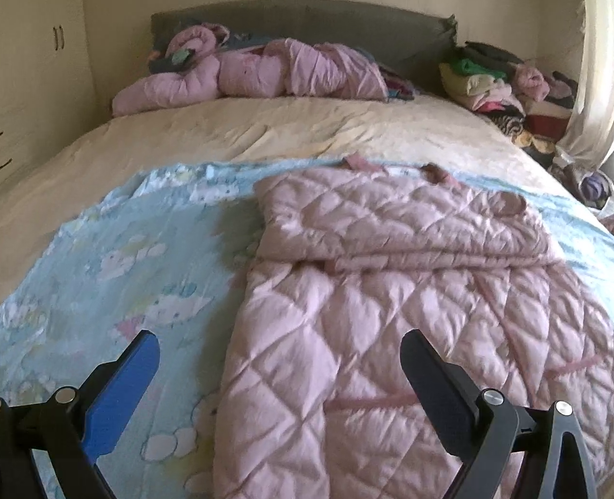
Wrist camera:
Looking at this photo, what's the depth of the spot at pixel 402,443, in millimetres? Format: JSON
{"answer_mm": 178}
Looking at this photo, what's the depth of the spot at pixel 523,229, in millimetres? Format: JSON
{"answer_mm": 357}
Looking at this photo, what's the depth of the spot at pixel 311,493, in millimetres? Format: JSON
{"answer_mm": 159}
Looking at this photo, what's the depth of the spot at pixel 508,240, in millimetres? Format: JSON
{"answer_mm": 347}
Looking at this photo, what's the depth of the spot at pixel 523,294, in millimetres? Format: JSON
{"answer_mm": 311}
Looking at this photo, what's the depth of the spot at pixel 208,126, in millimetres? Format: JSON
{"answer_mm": 908}
